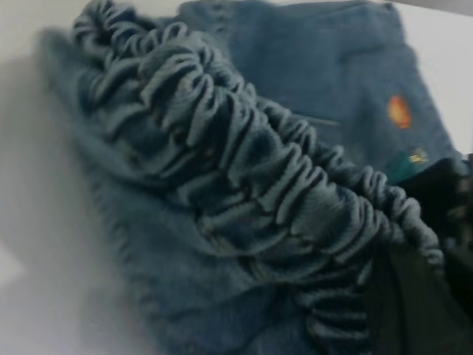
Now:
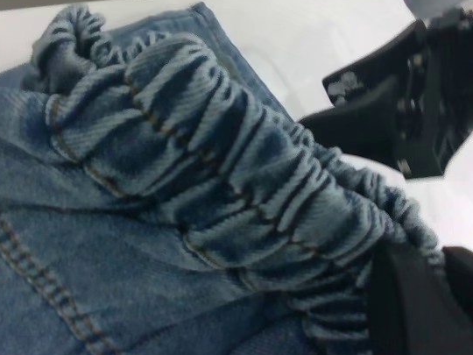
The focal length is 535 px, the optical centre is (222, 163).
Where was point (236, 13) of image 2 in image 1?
[417, 26]
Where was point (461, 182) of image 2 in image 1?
out of view
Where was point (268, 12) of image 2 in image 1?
[441, 33]
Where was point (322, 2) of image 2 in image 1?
out of view
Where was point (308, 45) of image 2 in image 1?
[468, 71]
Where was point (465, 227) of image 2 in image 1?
out of view
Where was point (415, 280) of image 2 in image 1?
on the gripper
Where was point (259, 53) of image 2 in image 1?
[432, 65]
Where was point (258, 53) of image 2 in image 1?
[431, 66]
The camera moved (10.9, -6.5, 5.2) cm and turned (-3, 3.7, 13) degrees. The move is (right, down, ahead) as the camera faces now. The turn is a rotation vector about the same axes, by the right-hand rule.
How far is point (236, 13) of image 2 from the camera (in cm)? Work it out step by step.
In image 1: (417, 26)
Lens distortion: small
Without the rotation = (417, 26) rotated by (3, -3.7, -13) degrees = (343, -38)
Shift in x = 343 - 236 = 107 px
Pixels from centre = 343 - 222 = 121 px
Depth = (focal length * move right - pixels from centre * move ahead) / shift = (535 * 10.9 - 121 * 5.2) / 107 = (5831.5 - 629.2) / 107 = 5202.3 / 107 = 48.6 cm
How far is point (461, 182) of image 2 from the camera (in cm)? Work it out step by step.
In image 1: out of view, so can't triangulate
Depth ≈ 63.7 cm
